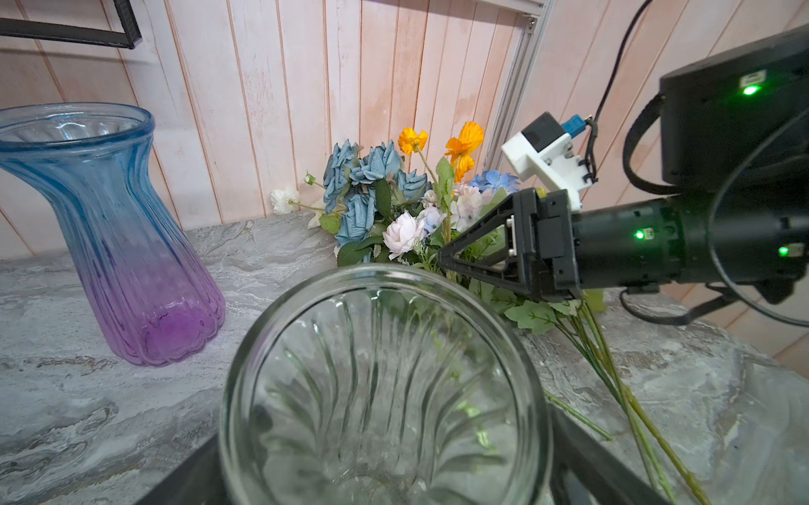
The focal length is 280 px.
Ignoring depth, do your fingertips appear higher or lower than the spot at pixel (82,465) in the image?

The fingertips are higher in the image.

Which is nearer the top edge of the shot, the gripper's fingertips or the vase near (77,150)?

The vase near (77,150) is closer to the top edge than the gripper's fingertips.

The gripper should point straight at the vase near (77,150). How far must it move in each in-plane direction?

Jog 20.0 cm left and 6.6 cm up.

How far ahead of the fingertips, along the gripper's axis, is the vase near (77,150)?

Roughly 13.1 cm.

